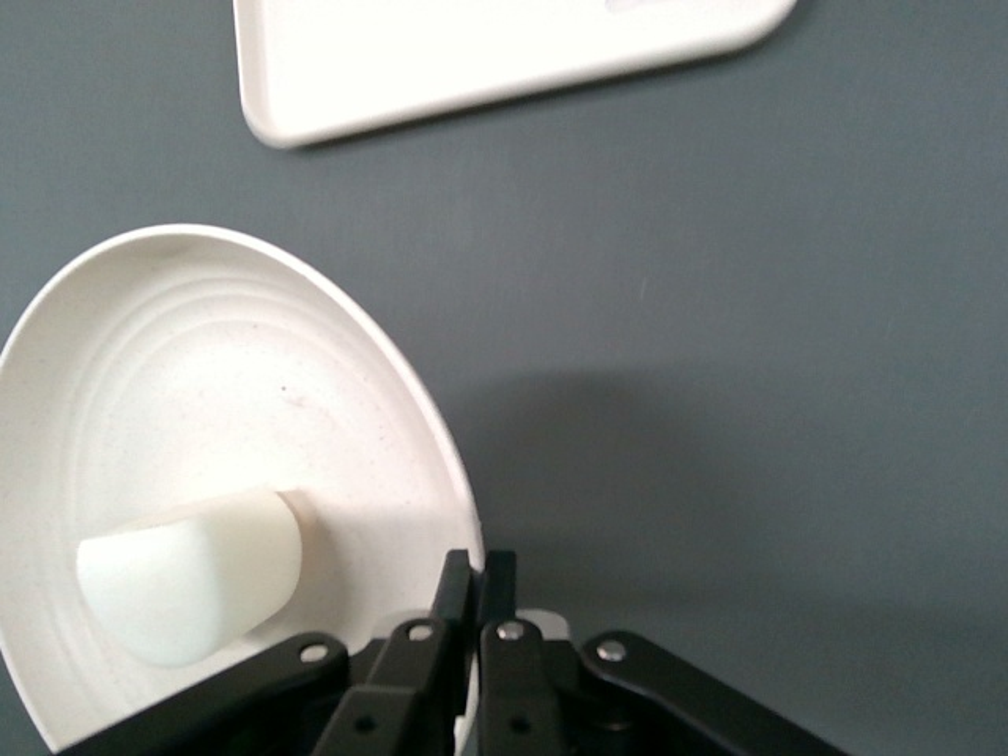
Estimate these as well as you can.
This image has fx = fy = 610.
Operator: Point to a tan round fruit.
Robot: I'd need a view that shows the tan round fruit, and this one doesn't.
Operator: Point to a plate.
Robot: (205, 394)
